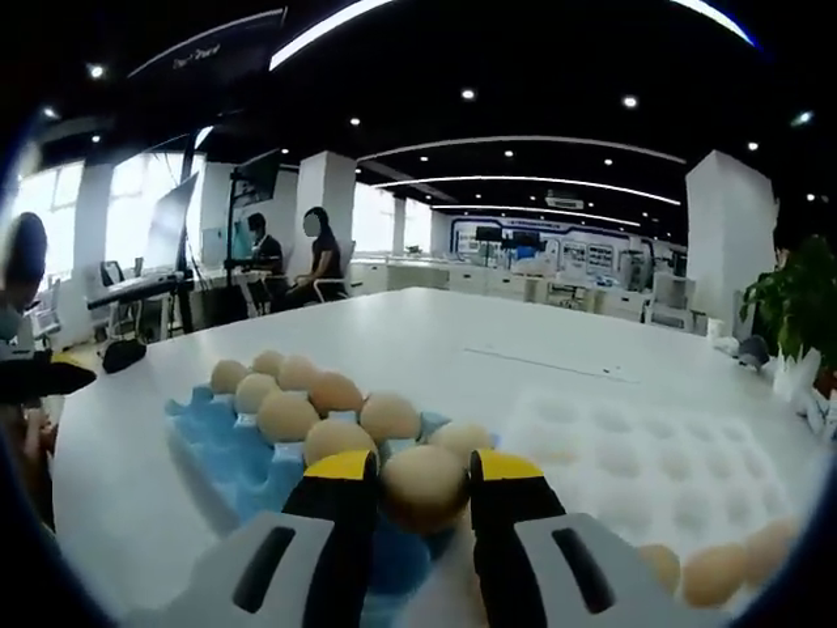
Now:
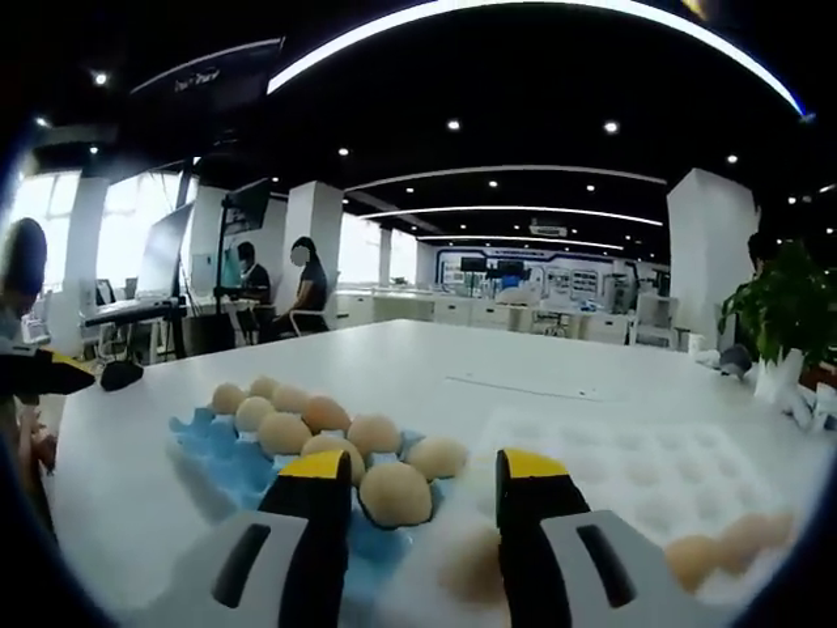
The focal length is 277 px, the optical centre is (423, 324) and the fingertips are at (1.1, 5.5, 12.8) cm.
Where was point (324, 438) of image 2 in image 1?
[335, 424]
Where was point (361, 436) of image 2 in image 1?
[375, 421]
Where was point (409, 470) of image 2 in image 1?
[431, 460]
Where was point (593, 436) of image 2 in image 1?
[622, 420]
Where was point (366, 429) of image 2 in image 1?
[381, 413]
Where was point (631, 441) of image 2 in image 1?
[659, 429]
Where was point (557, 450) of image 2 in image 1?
[586, 435]
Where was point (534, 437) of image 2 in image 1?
[560, 420]
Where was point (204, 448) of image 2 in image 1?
[201, 433]
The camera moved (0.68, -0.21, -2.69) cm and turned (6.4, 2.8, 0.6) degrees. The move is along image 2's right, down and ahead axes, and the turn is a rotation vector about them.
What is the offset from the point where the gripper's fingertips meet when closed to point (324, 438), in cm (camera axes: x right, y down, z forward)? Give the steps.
Same point in image 1: (335, 424)
Lens distortion: too large to triangulate
Depth ≈ 15.6 cm
Right of the camera ≈ -6.2 cm
Down from the camera ≈ 7.2 cm
Offset = (right, down, depth) - fingertips = (-6.2, 7.2, 15.6) - (1.1, 5.5, 12.8) = (-7.3, 1.7, 2.8) cm
Is that point where the fingertips would close? no
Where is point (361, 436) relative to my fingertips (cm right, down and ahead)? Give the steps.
Same point in image 1: (375, 421)
Lens distortion: too large to triangulate
Depth ≈ 18.8 cm
Right of the camera ≈ -4.5 cm
Down from the camera ≈ 8.2 cm
Offset = (right, down, depth) - fingertips = (-4.5, 8.2, 18.8) - (1.1, 5.5, 12.8) = (-5.6, 2.7, 6.0) cm
Is that point where the fingertips would close? no
